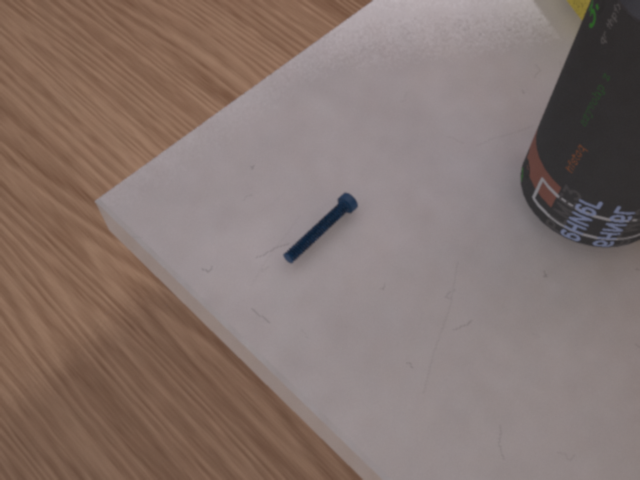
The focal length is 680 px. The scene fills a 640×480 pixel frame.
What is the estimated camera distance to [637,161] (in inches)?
9.95

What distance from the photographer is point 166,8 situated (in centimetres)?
132.5

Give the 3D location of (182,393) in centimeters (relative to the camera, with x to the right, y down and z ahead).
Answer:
(-18.7, 20.8, 92.9)

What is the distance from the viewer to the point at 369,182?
1.071 feet

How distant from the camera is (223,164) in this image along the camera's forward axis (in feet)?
1.088

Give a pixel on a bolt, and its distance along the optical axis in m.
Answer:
(322,226), 0.306 m

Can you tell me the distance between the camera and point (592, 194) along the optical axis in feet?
0.906

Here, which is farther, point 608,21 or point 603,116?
point 603,116

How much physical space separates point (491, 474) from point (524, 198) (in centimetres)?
12.9

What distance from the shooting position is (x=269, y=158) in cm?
33.4

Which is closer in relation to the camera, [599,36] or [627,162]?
[599,36]

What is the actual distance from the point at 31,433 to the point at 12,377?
0.288ft

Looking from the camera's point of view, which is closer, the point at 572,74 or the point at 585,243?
the point at 572,74

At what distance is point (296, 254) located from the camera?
0.299 meters

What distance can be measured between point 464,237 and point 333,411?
100 mm

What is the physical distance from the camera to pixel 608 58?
0.231 meters

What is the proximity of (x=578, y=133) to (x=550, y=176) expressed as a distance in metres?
0.031

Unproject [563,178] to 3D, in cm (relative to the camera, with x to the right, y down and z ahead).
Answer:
(10.0, -2.5, 28.2)
